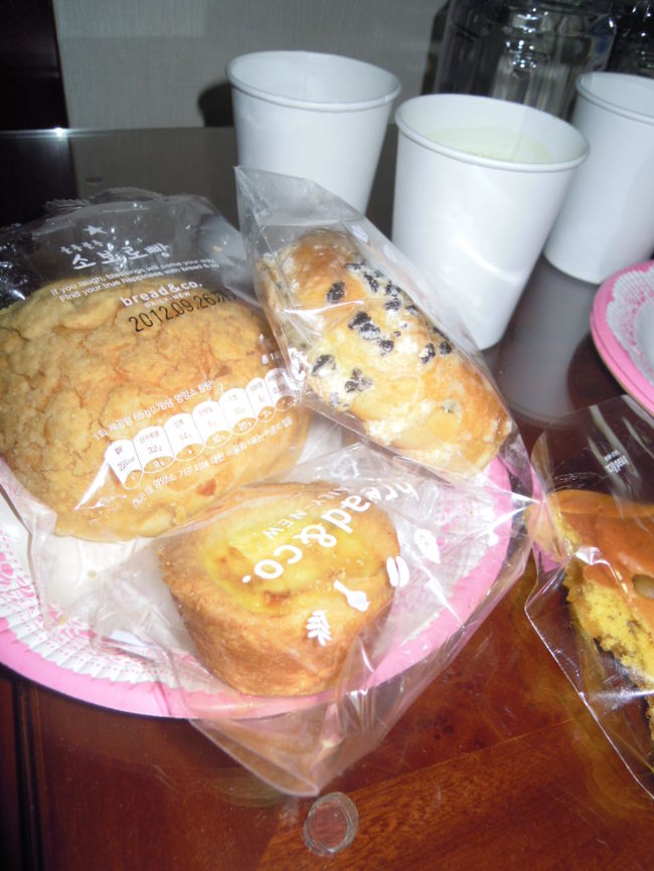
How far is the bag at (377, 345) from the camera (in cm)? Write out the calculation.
Endpoints: (235, 169), (490, 463)
Actual size ≈ 13.9 cm
Size in the image = √((490 − 235)² + (463 − 169)²) = 389 px
Focal length ≈ 700 px
Distance from the camera = focal length × actual size / size in the image = 700 × 13.9 / 389 = 25.0 cm
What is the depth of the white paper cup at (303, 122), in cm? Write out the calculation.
Endpoints: (227, 70), (390, 116)
Actual size ≈ 7.9 cm
Size in the image = √((390 − 227)² + (116 − 70)²) = 169 px
Distance from the camera = focal length × actual size / size in the image = 700 × 7.9 / 169 = 32.7 cm
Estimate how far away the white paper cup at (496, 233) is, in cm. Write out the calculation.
Endpoints: (485, 97), (485, 349)
Actual size ≈ 10.7 cm
Size in the image = 349 − 97 = 252 px
Distance from the camera = focal length × actual size / size in the image = 700 × 10.7 / 252 = 29.7 cm
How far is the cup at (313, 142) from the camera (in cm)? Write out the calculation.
Endpoints: (227, 71), (390, 118)
Actual size ≈ 7.9 cm
Size in the image = √((390 − 227)² + (118 − 71)²) = 170 px
Distance from the camera = focal length × actual size / size in the image = 700 × 7.9 / 170 = 32.5 cm
